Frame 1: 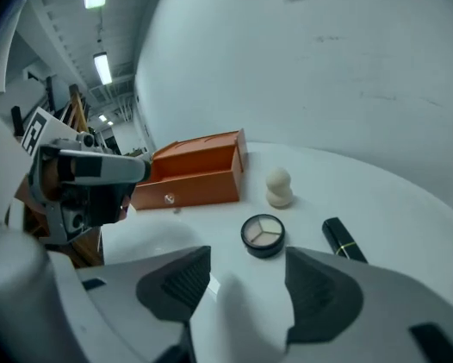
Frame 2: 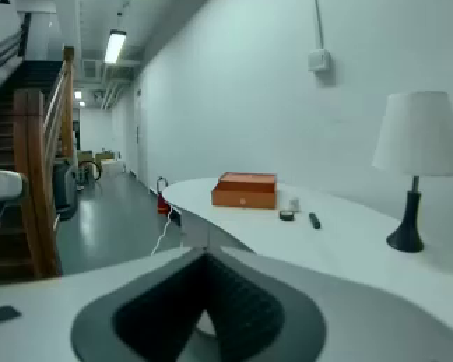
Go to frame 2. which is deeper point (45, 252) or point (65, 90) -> point (65, 90)
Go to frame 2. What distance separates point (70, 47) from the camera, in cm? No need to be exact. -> 225 cm
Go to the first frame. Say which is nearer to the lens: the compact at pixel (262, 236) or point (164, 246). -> the compact at pixel (262, 236)
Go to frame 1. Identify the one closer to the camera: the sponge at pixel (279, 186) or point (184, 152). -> the sponge at pixel (279, 186)
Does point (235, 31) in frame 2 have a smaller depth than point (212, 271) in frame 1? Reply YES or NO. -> NO
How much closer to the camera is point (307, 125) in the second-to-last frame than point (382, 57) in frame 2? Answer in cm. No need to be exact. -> 29 cm
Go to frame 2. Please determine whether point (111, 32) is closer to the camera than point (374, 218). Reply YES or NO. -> NO
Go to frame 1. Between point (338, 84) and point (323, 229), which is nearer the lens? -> point (323, 229)
